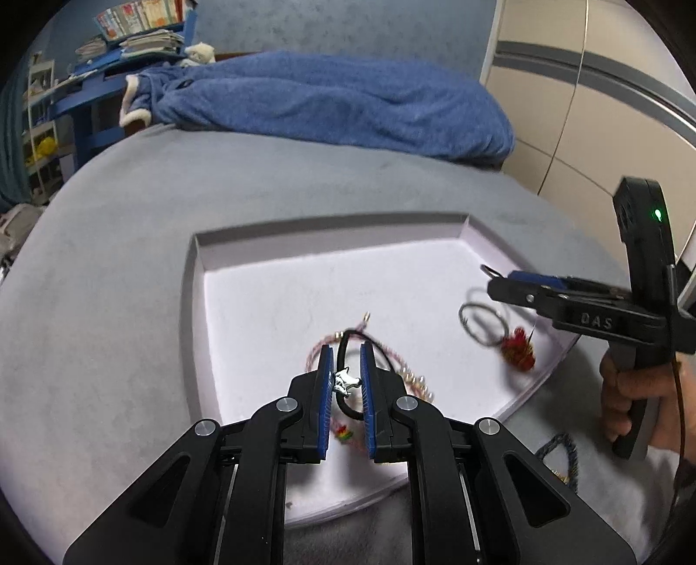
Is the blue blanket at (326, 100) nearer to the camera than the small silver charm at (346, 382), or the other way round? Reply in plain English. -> Should be the small silver charm.
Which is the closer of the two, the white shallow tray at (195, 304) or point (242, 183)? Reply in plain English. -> The nearer one is the white shallow tray at (195, 304).
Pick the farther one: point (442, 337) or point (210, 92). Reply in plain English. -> Point (210, 92) is deeper.
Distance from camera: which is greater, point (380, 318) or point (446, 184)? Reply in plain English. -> Point (446, 184) lies farther out.
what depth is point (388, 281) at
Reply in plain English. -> Point (388, 281) sits about 22.4 cm away.
